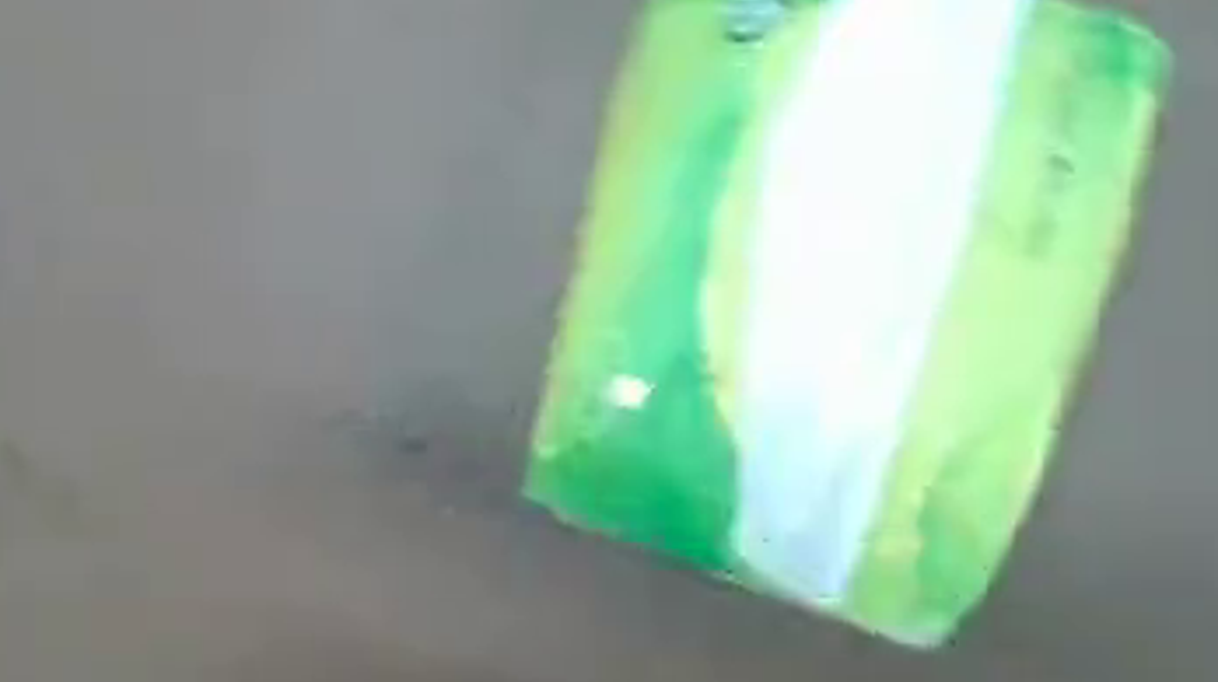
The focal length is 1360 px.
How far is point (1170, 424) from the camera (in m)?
0.319
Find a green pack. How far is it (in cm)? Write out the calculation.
Position in the image: (873, 155)
Endpoints: (601, 160), (1089, 332)
Apparent span = sqrt((1089 - 601)^2 + (332 - 160)^2) = 517 px
Real span ≈ 10.7 cm
Distance from the camera = focal length * real span / apparent span = 1360 * 10.7 / 517 = 28.1 cm
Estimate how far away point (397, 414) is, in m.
0.355
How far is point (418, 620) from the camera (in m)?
0.356
